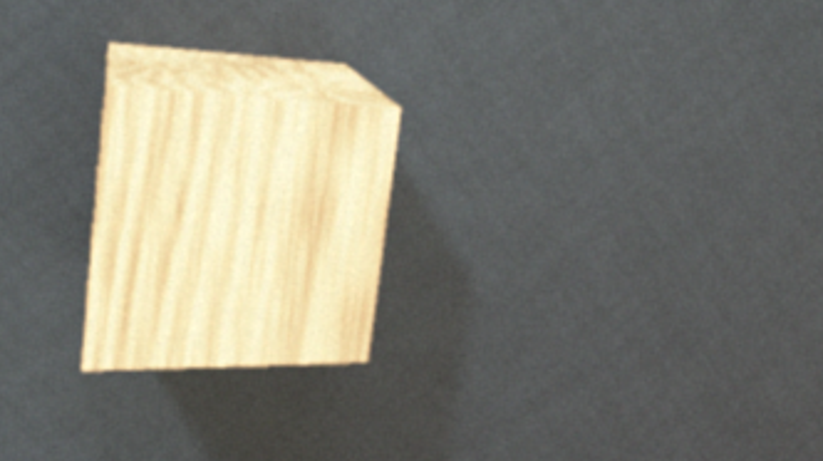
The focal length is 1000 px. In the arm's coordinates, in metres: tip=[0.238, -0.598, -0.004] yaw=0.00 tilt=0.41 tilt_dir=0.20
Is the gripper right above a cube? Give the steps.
Cube: pixel (236, 211)
Spot straight below the gripper: (317, 217)
Error right in the picture ~ -0.013 m
Error up in the picture ~ 0.002 m
Picture right, in the arm's axes = (cos(yaw), sin(yaw)) = (cos(0.00), sin(0.00)) = (1.000, 0.000)
Picture up, in the arm's axes = (-sin(yaw), cos(yaw)) = (0.000, 1.000)
Move = error right * picture right + error up * picture up = -0.013 * (1.000, 0.000) + 0.002 * (0.000, 1.000) = (-0.013, 0.002) m
Target = tip + move = (0.238, -0.598) + (-0.013, 0.002) = (0.225, -0.596) m
Length of the move = sqrt((-0.013)**2 + 0.002**2) = 0.013 m
Lined up (within 0.02 m)? 0.013 < 0.02, so yes
